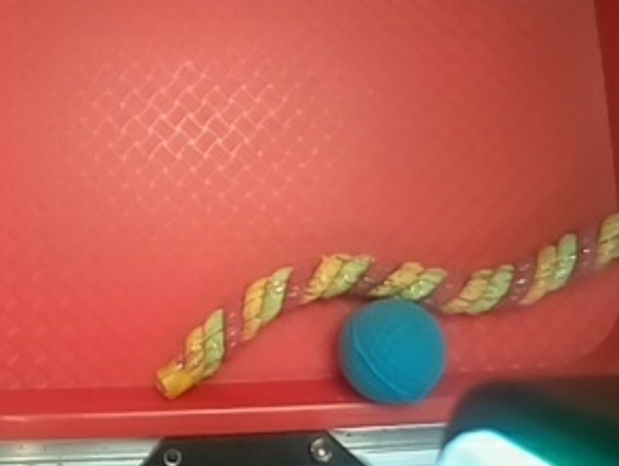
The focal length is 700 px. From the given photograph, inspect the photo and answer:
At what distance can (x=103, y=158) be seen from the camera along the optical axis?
303 mm

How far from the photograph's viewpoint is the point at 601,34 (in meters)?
0.349

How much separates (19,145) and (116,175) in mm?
46

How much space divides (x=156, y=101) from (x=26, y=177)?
0.068 meters

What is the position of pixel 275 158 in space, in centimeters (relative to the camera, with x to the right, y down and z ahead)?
(-1.5, -3.4, 31.6)

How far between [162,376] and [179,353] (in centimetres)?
1.6

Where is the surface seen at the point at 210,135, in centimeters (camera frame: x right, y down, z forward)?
(-4.4, -4.4, 31.2)

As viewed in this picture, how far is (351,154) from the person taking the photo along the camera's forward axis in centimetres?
32.2

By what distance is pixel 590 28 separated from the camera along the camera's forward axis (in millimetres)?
349

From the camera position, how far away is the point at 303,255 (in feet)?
1.030

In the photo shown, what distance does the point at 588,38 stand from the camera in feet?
1.143

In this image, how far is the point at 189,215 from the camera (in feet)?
1.007

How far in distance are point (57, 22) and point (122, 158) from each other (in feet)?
0.234

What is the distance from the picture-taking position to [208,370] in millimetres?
289

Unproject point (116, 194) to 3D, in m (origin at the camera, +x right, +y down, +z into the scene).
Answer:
(-0.085, -0.017, 0.302)

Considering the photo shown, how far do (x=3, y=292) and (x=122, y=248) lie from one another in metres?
0.057

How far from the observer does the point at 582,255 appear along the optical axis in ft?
1.054

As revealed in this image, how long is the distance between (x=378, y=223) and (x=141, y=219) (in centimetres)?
10.7
